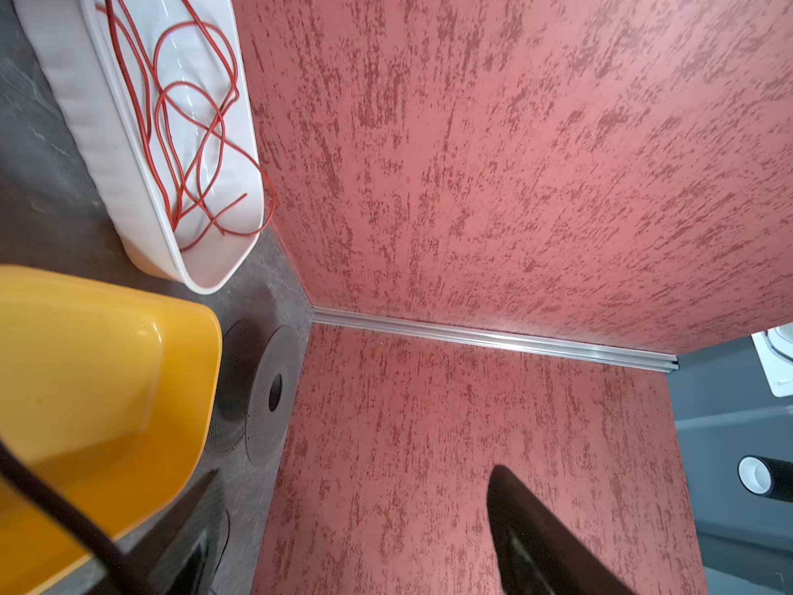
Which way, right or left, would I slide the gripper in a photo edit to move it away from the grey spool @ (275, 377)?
right
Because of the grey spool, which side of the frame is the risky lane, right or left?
left
